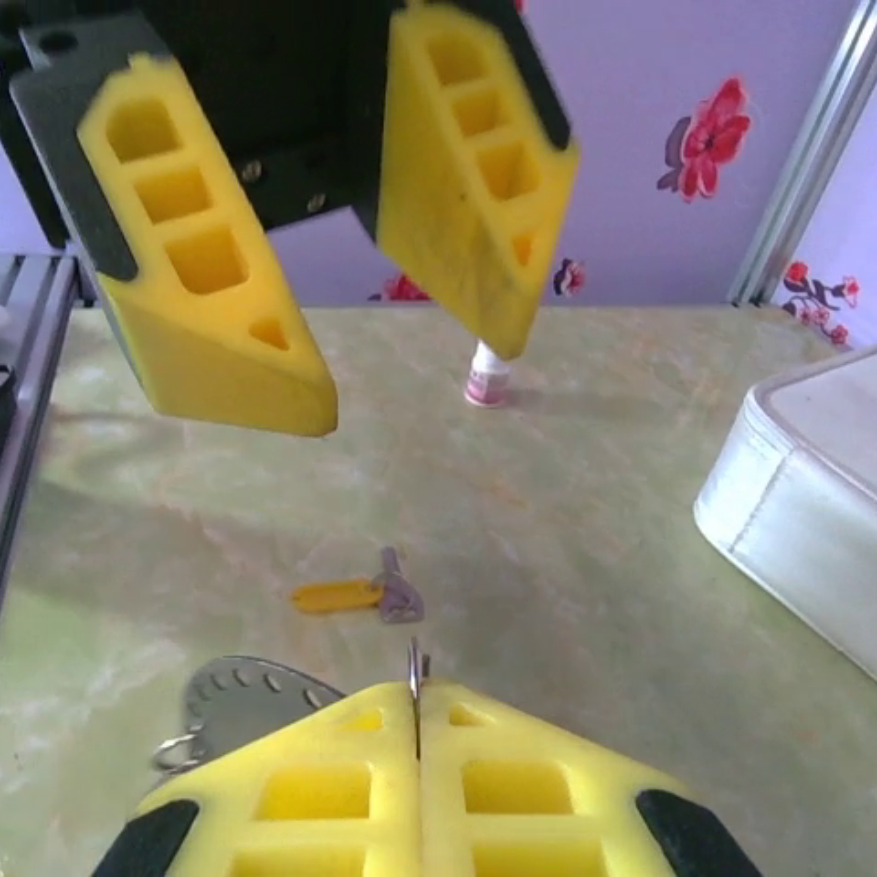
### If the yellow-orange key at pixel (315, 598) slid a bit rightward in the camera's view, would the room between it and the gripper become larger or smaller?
smaller

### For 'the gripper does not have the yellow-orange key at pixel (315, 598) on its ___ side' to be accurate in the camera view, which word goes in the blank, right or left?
right

